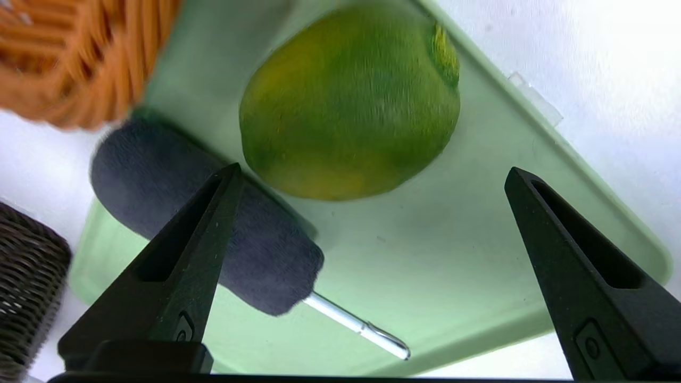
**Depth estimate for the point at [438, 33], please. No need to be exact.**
11 cm

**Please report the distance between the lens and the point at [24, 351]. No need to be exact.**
25 cm

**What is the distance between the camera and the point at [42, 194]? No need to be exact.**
27 cm

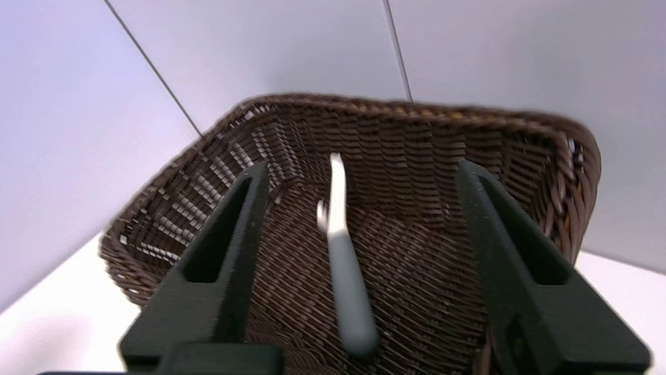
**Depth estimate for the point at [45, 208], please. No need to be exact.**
43 cm

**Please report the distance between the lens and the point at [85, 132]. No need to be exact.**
44 cm

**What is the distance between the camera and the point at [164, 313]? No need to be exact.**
7 cm

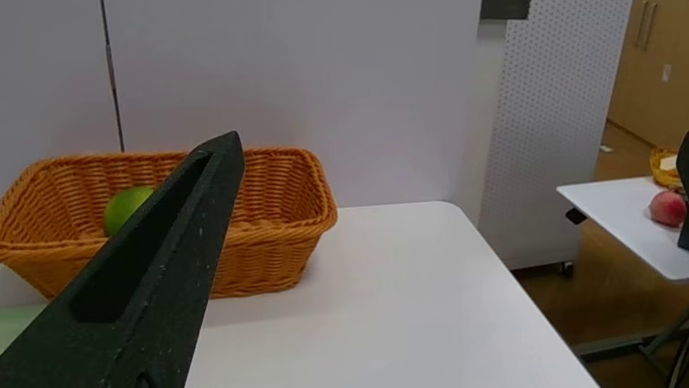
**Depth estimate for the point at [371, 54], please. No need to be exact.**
66 cm

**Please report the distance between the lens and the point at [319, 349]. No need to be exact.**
50 cm

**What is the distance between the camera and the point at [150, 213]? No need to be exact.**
10 cm

